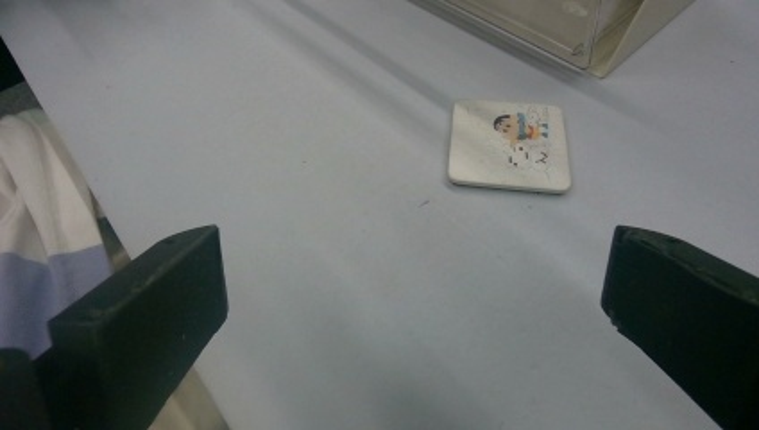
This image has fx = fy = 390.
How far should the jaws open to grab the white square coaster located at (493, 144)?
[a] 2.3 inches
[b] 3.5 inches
[a] 2.3 inches
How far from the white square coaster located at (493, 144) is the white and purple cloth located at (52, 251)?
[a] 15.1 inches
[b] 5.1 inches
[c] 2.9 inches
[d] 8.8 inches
[d] 8.8 inches
